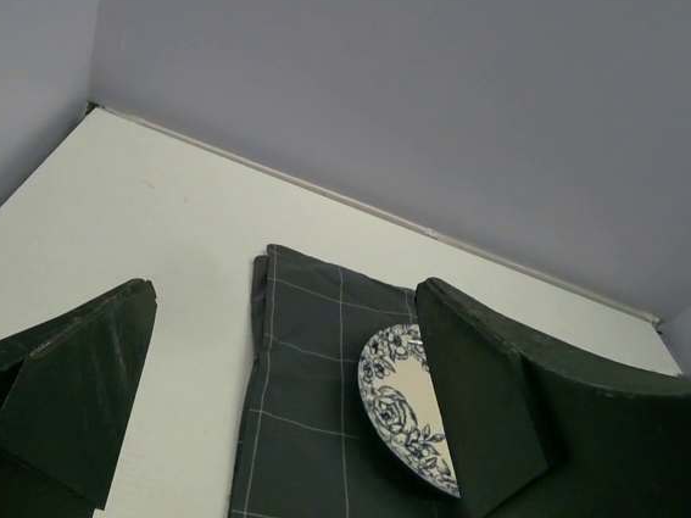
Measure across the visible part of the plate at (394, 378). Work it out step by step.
Real span ≈ 16.5 cm
Edges: (382, 331), (418, 474)
Span in the image = sqrt((418 - 382)^2 + (474 - 331)^2) = 147 px
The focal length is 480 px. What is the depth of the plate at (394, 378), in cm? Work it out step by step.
Depth = focal length * real span / span in the image = 480 * 16.5 / 147 = 53.9 cm
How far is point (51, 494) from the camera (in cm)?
9.0
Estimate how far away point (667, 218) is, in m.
0.829
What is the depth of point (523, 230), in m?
0.864
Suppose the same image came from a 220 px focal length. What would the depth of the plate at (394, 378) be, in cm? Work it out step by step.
Depth = focal length * real span / span in the image = 220 * 16.5 / 147 = 24.7 cm
